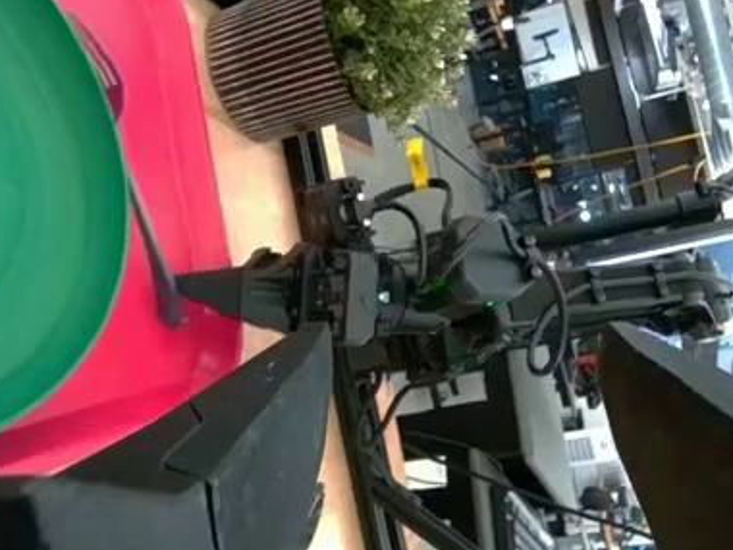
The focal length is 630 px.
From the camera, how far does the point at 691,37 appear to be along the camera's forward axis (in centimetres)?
446.9

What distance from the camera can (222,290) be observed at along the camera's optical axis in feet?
1.31

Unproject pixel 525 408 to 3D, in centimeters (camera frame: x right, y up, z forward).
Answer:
(26.2, -21.8, 101.8)

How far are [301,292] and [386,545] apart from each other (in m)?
0.39

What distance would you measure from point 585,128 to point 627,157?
0.40m

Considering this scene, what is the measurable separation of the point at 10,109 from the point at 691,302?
52.7 centimetres

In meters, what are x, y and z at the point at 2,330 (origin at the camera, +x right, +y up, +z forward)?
(-0.168, -0.026, 0.301)

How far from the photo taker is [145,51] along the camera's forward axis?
475 millimetres

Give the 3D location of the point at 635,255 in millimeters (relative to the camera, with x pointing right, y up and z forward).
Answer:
(436, 31, 981)

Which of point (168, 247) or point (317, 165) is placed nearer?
point (168, 247)

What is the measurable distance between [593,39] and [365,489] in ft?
16.11

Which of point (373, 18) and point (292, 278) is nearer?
point (292, 278)

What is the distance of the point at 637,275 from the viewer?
21.45 inches

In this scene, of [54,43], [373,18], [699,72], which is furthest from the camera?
[699,72]

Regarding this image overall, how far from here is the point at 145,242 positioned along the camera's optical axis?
0.43m

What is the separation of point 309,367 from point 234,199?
0.48 m

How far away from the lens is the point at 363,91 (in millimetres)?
535

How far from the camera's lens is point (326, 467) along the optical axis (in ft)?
2.02

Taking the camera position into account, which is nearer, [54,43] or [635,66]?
[54,43]

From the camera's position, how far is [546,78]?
489.0 cm

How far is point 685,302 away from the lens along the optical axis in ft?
1.76

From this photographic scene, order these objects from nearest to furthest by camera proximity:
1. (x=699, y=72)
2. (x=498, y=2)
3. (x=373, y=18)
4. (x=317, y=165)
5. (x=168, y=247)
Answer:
1. (x=168, y=247)
2. (x=373, y=18)
3. (x=317, y=165)
4. (x=699, y=72)
5. (x=498, y=2)

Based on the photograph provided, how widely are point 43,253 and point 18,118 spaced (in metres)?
0.07
